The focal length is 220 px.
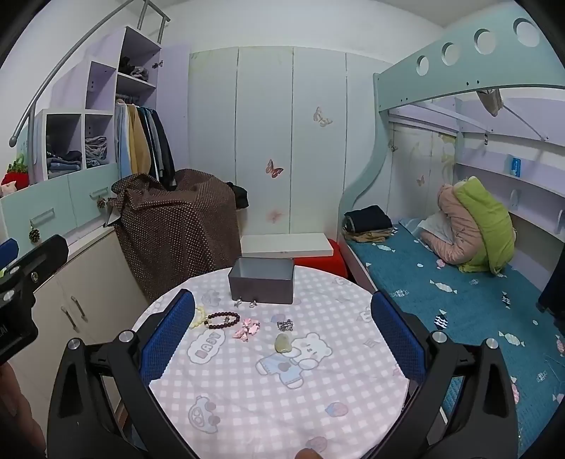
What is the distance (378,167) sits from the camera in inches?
58.47

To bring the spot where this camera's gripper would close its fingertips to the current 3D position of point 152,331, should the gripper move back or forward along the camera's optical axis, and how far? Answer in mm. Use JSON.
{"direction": "back", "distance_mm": 60}

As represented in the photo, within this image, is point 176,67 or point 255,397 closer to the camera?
point 255,397

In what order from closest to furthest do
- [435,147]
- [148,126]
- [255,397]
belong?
[255,397]
[148,126]
[435,147]

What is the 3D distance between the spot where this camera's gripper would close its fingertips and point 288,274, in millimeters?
412

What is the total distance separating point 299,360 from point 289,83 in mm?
1570

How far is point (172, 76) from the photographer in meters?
1.131

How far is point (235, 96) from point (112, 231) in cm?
116.4

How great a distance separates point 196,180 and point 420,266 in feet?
4.683

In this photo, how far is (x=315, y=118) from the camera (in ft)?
4.527

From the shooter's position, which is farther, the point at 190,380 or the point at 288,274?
the point at 288,274

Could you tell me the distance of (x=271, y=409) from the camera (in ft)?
0.768

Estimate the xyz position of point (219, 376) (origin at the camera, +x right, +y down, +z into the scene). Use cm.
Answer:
(-10.3, 23.9, 28.8)

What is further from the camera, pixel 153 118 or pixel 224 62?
pixel 224 62

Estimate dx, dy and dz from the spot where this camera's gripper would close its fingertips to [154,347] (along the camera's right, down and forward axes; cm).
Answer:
(-5.0, 0.8, -6.5)

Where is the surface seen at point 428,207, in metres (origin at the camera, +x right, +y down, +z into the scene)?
(1.280, -0.194, 1.603)

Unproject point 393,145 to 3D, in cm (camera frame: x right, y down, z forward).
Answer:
(85.5, -65.1, 143.4)

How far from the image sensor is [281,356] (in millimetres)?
334

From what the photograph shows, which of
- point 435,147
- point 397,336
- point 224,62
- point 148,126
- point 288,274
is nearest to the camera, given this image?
point 397,336

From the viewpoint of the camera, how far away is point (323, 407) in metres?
0.233

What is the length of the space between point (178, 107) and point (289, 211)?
1132mm

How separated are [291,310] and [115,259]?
2.867 feet

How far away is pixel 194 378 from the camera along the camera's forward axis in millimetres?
277

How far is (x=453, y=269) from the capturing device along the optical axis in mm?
993

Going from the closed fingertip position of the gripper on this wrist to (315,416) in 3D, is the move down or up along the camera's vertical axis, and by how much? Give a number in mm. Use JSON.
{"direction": "down", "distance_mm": 226}

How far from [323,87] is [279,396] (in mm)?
1658

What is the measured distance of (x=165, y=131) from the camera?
1275 millimetres
